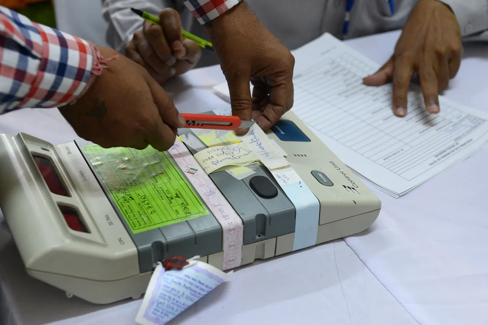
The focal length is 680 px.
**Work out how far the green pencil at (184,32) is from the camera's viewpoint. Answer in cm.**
about 104.3 centimetres

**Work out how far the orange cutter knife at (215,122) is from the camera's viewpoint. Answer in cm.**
about 81.0 centimetres

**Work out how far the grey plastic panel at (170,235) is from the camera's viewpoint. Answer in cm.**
about 69.3 centimetres

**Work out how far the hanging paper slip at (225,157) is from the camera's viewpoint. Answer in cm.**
about 79.4 centimetres

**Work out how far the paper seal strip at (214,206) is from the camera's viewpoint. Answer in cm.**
about 72.8 centimetres

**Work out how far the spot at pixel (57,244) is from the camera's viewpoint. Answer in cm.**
about 64.6 centimetres

